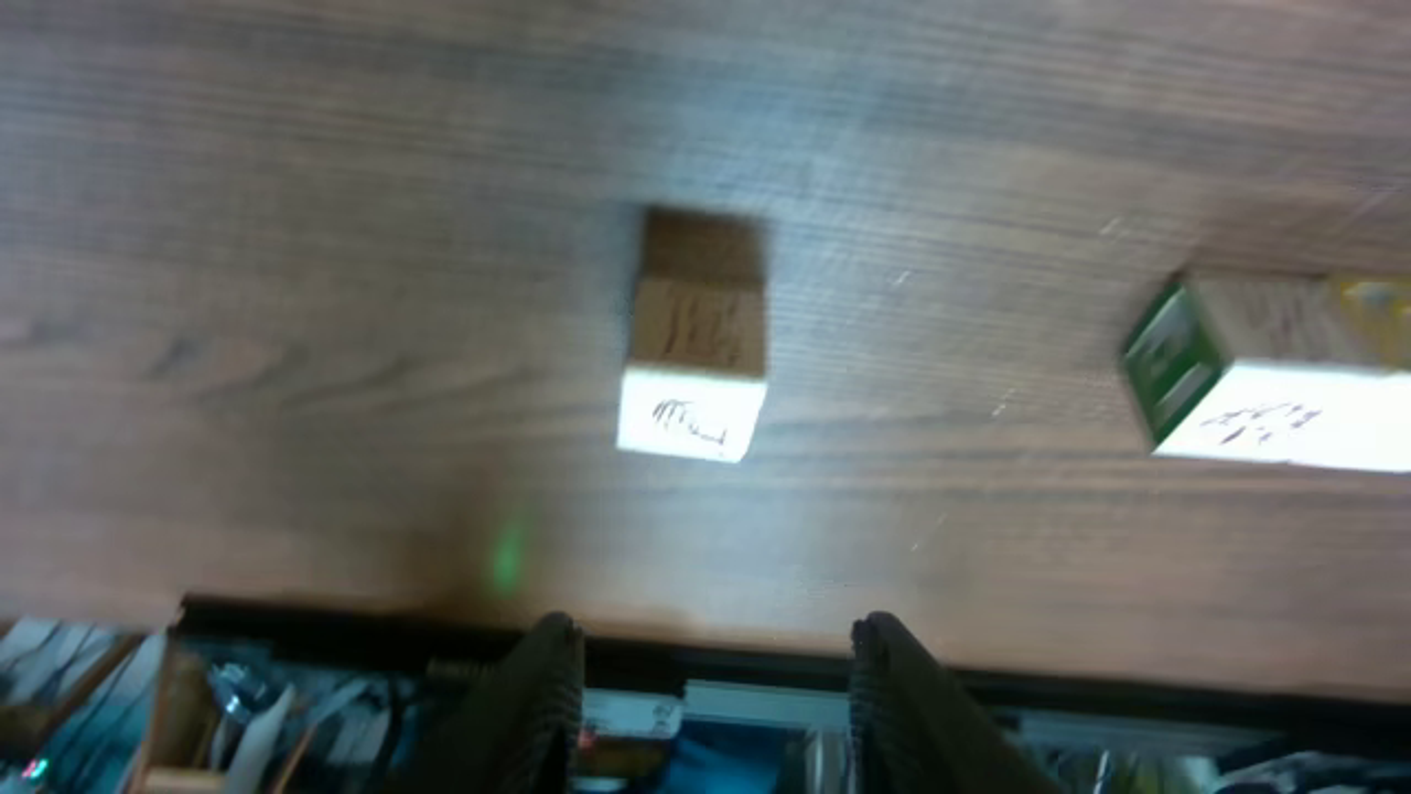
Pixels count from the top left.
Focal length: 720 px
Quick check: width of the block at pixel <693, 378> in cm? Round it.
3 cm
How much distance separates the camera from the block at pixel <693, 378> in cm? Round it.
15 cm
